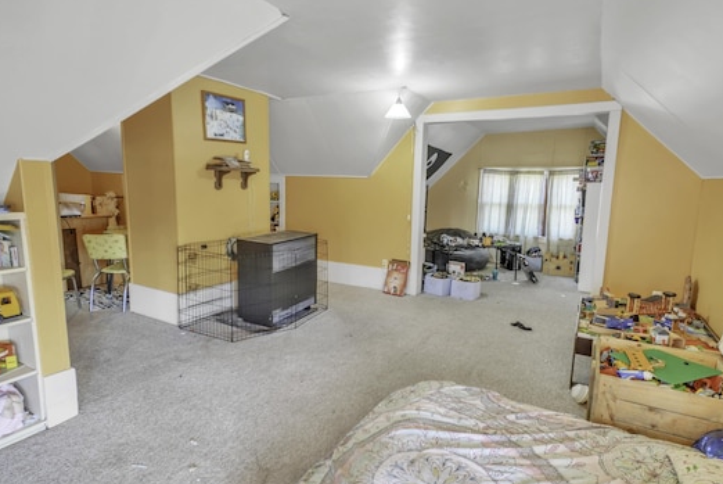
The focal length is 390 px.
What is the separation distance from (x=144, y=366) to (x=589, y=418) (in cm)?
297

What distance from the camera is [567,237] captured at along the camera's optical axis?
6.52 meters

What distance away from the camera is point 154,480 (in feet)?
5.97

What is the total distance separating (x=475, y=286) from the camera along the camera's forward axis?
15.9 ft

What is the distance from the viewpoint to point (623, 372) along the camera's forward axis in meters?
2.05

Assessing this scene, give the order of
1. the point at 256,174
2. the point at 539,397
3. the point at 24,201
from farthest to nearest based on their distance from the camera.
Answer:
the point at 256,174 → the point at 539,397 → the point at 24,201

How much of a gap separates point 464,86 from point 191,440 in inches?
145

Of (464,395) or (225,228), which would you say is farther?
(225,228)

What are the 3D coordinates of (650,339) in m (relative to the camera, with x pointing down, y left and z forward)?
(0.64, -1.92, 2.54)

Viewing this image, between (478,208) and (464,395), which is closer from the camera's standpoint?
(464,395)

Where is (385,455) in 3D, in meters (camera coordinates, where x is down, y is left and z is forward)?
(0.79, -0.09, 1.43)

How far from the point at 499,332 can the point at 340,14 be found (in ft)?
9.92

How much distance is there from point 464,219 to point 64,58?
671 cm

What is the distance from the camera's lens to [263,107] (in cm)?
433

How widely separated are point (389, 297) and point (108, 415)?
3224 mm

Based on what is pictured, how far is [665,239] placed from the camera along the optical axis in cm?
361

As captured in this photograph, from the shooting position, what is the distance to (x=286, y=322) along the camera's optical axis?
3891mm

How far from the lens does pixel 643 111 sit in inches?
123

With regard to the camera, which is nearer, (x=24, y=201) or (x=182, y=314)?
(x=24, y=201)

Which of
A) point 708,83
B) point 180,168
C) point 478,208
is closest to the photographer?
point 708,83

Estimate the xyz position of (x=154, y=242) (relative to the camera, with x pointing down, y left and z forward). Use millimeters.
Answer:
(2, 2011, 3808)

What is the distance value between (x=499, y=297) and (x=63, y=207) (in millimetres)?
5302

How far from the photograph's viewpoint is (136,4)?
5.69ft
